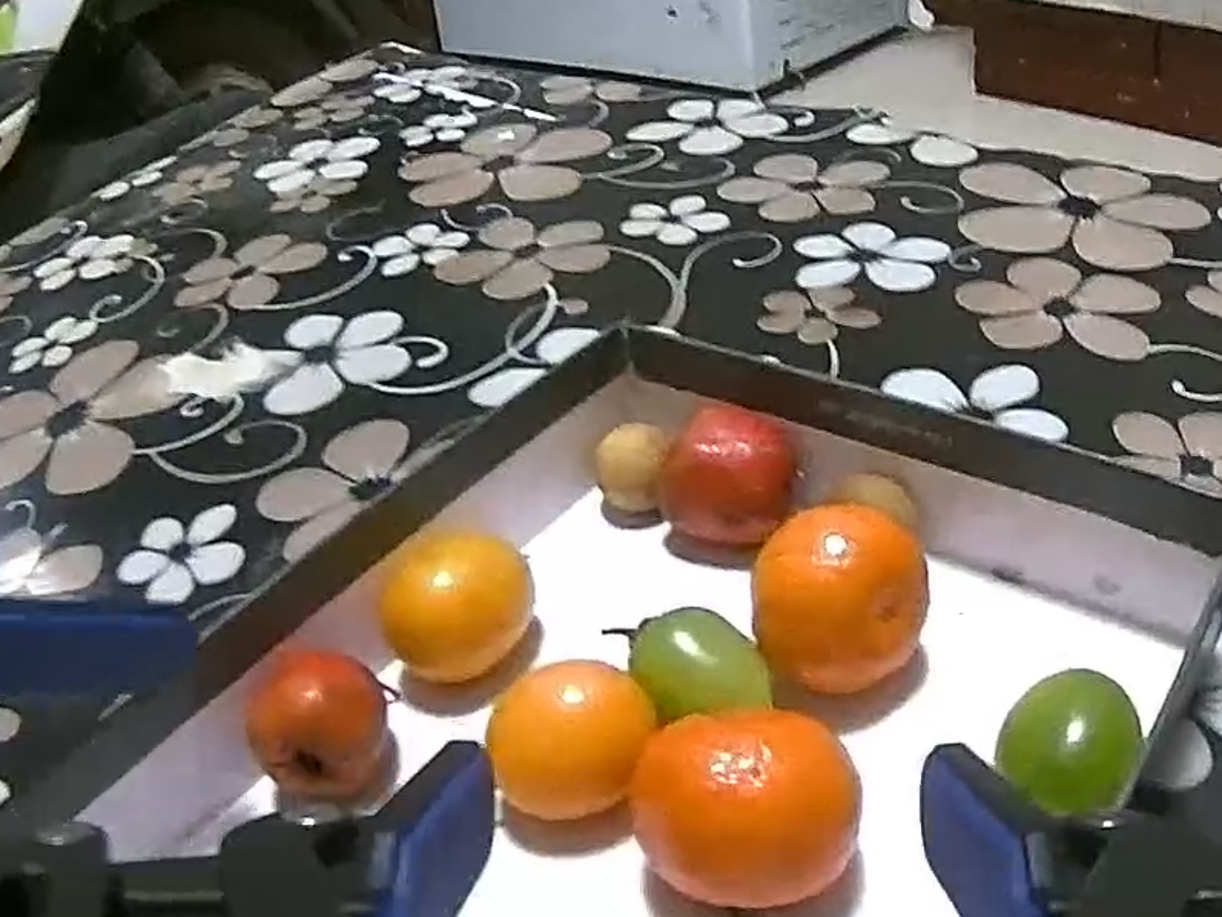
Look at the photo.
Sweeping the green fruit at pixel (1066, 739) closer to the large orange fruit at pixel (748, 805): fingers go on which side of the green fruit at pixel (1066, 739), left or right, in the camera view? Answer: right
Project the centers of the green fruit at pixel (1066, 739) and the large orange fruit at pixel (748, 805) onto the image's horizontal axis. Which end of the resulting interval, left or right, comes from the green fruit at pixel (1066, 739)? Answer: right
